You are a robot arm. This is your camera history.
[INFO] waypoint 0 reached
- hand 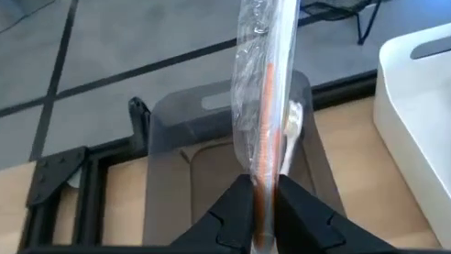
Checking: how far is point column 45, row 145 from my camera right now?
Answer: Estimated at 157.9 cm.
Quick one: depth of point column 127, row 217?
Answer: Maybe 29.8 cm.
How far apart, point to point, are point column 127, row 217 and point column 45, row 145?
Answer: Around 153.9 cm, point to point.
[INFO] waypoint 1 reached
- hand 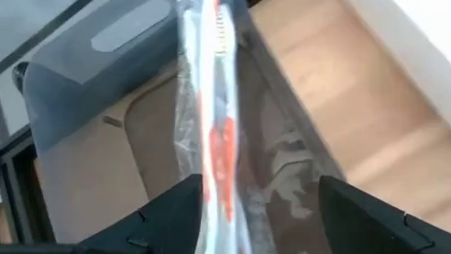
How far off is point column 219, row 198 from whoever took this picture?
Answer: 15.9 cm, roughly.
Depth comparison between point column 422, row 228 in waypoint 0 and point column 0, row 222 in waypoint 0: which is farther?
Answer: Looks like point column 0, row 222 in waypoint 0.
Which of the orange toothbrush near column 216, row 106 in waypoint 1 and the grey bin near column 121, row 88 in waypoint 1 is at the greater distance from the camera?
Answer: I think the grey bin.
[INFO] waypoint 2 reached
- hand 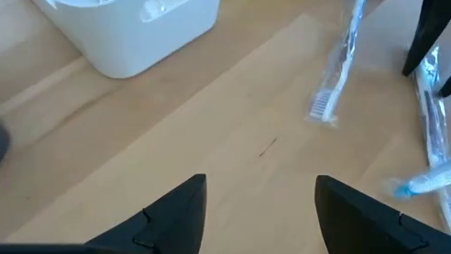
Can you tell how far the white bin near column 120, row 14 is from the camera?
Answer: The camera is 19.0 cm from the white bin near column 120, row 14.
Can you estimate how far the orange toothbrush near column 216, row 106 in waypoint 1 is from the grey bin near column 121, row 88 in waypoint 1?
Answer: Roughly 11.8 cm.
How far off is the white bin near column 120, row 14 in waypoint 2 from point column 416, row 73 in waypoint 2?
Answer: Just about 25.7 cm.
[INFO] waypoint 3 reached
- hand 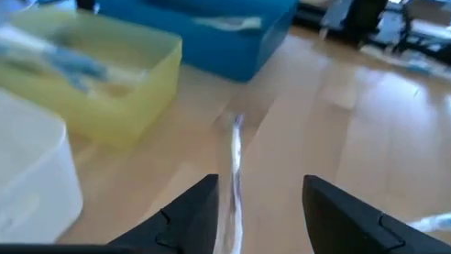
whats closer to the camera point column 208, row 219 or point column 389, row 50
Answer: Point column 208, row 219.
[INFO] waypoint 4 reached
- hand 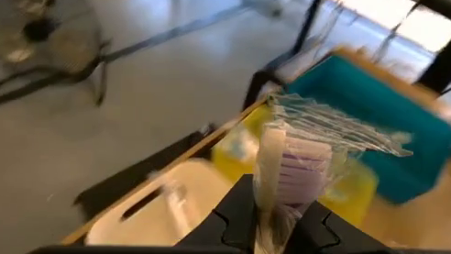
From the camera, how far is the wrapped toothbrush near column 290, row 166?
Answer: It's 7.5 cm away.
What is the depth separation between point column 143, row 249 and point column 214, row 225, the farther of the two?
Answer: Around 3.2 cm, I think.
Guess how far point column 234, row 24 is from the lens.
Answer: Somewhere near 249.8 cm.
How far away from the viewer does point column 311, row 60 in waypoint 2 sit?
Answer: Around 27.6 cm.
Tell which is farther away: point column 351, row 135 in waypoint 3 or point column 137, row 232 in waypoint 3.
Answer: The more distant is point column 351, row 135 in waypoint 3.
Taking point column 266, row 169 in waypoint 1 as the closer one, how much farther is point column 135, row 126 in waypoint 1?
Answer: Roughly 4.0 cm farther from the camera.
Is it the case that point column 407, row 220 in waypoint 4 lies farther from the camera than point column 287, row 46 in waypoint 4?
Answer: nope
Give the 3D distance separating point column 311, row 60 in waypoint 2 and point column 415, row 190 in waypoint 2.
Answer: 13.9 cm or so.
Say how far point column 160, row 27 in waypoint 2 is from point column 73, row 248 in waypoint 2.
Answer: Close to 21.4 cm.
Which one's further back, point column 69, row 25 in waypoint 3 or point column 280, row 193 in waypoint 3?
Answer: Point column 69, row 25 in waypoint 3.
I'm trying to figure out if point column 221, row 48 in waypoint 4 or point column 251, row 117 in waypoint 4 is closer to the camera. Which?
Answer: Should be point column 251, row 117 in waypoint 4.
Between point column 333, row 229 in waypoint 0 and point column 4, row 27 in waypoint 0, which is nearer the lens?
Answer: Point column 333, row 229 in waypoint 0 is the nearer one.
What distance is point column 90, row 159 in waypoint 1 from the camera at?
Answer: Point column 90, row 159 in waypoint 1 sits about 25.0 cm away.
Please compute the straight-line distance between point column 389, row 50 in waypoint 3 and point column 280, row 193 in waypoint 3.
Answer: Estimated: 34.8 cm.
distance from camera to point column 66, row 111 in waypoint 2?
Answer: Point column 66, row 111 in waypoint 2 sits about 23.3 cm away.
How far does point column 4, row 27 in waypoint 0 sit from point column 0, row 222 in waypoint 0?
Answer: About 285.8 cm, straight-line.
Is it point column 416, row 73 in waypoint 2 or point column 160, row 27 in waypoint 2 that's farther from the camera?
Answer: I'd go with point column 416, row 73 in waypoint 2.
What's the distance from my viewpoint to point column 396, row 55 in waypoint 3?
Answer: 47.0 cm from the camera.
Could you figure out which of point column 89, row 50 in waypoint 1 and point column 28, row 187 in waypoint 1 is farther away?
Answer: Point column 28, row 187 in waypoint 1 is farther.
